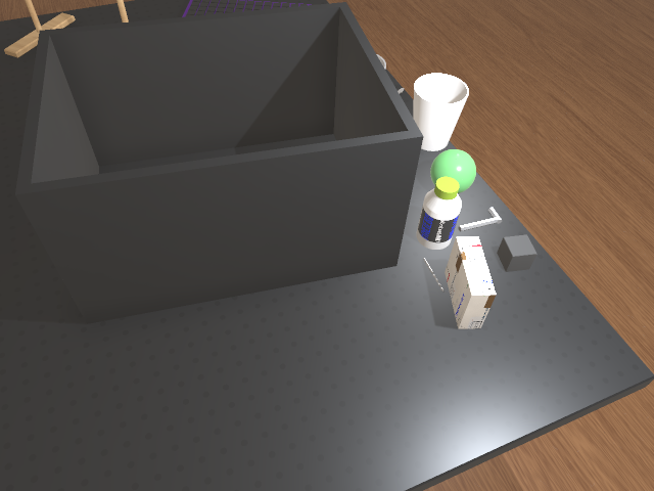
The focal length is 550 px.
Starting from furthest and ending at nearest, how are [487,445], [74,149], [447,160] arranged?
[447,160] → [74,149] → [487,445]

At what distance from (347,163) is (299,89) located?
1.001 feet

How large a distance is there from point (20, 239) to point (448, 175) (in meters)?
0.602

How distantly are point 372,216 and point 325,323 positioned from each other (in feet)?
0.478

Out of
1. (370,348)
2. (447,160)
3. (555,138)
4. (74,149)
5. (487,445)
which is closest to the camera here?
(487,445)

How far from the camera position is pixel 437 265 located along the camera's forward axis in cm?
74.9

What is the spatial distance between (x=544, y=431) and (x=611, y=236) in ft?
4.120

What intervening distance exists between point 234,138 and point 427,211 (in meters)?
0.341

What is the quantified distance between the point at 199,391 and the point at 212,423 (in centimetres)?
4.2

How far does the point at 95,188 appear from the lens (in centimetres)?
52.3

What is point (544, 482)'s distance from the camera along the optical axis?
1.204 metres

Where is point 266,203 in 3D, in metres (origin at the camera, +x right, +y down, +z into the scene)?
(-0.066, -0.046, 0.594)

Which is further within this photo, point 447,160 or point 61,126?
point 447,160

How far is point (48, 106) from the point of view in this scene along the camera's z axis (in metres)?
0.623

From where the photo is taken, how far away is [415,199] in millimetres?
829

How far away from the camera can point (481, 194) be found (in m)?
0.841

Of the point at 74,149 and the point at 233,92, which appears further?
the point at 233,92

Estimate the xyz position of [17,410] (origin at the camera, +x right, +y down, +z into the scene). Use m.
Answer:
(-0.336, 0.180, 0.600)

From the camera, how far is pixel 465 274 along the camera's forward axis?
2.133 feet

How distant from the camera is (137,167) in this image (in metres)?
0.853

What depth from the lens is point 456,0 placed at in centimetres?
264.2

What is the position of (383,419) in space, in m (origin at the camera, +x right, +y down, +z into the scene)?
(0.062, 0.192, 0.606)
